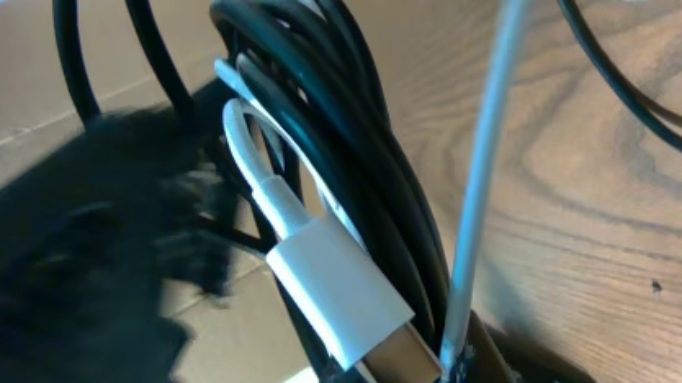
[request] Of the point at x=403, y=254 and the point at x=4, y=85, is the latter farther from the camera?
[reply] yes
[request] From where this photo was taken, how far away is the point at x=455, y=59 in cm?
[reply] around 30.0 cm
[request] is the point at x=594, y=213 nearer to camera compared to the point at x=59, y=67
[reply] yes
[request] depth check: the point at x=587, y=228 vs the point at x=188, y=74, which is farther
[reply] the point at x=188, y=74
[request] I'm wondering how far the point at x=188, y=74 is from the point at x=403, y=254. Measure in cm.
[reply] around 95.3 cm
